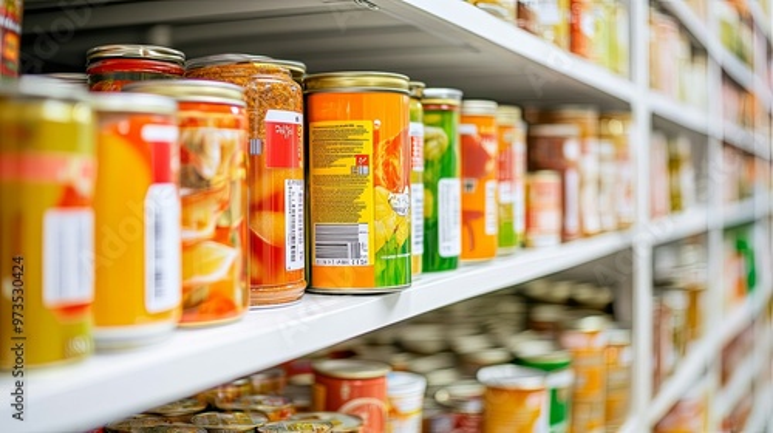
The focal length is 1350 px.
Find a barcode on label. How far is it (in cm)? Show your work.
Location: (163, 248)
Opposite edges: (161, 310), (163, 184)
Apparent span = √((163 − 161)² + (310 − 184)²) = 126 px
Actual span ≈ 6.1 cm
Depth = focal length × actual span / apparent span = 1350 × 6.1 / 126 = 65.4 cm
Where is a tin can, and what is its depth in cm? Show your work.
Location: (136, 220)
Opposite edges: (136, 96), (136, 344)
Apparent span = 344 − 96 = 248 px
Actual span ≈ 11.8 cm
Depth = focal length × actual span / apparent span = 1350 × 11.8 / 248 = 64.2 cm
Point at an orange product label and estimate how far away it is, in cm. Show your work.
Location: (480, 187)
Opposite edges: (478, 116), (480, 259)
Apparent span = √((480 − 478)² + (259 − 116)²) = 143 px
Actual span ≈ 12.0 cm
Depth = focal length × actual span / apparent span = 1350 × 12.0 / 143 = 113.3 cm
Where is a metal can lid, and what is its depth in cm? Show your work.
Location: (192, 90)
Opposite edges: (125, 85), (243, 95)
Apparent span = √((243 − 125)² + (95 − 85)²) = 118 px
Actual span ≈ 6.2 cm
Depth = focal length × actual span / apparent span = 1350 × 6.2 / 118 = 70.9 cm
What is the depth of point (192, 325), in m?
0.716
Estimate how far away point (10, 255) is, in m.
0.598
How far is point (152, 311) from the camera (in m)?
0.653
